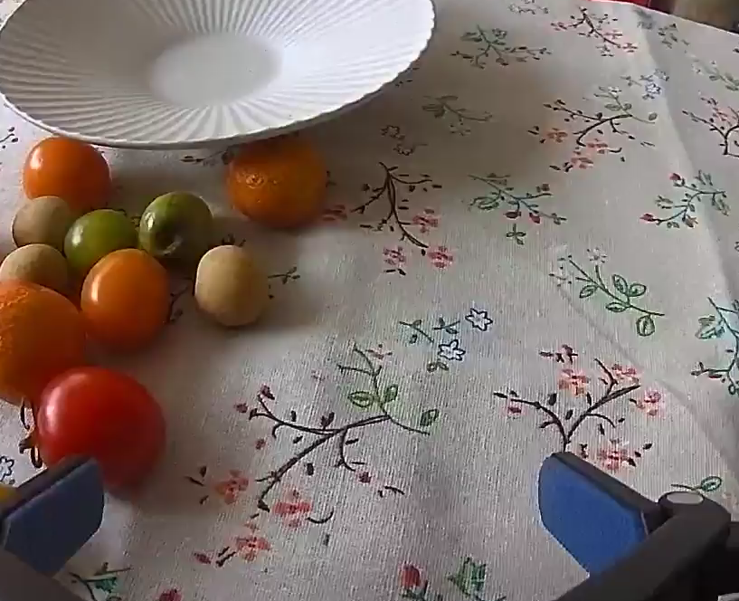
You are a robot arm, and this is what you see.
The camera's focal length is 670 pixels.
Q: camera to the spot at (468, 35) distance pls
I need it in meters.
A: 0.357
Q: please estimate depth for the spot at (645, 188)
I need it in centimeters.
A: 27.8
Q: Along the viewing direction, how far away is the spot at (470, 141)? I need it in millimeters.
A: 296
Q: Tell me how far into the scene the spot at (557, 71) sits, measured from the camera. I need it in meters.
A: 0.339
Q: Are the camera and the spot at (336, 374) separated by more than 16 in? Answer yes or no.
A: no
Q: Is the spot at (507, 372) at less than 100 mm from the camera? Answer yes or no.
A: no
